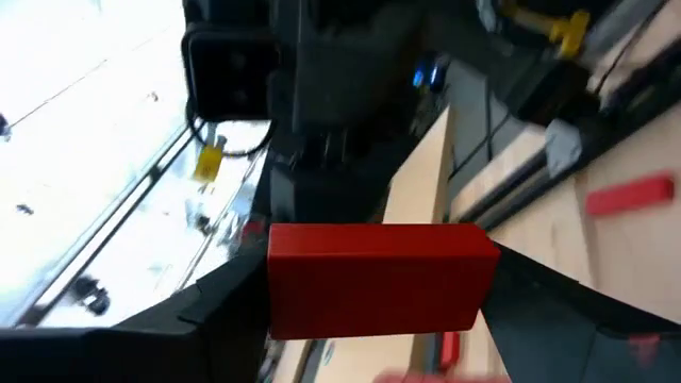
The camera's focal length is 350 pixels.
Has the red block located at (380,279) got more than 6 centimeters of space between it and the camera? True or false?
True

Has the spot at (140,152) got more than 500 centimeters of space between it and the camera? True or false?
False

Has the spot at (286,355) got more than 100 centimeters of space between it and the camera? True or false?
True

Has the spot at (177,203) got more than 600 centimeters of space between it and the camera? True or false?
False

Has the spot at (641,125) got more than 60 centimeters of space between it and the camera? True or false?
False

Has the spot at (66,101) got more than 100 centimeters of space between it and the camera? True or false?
True

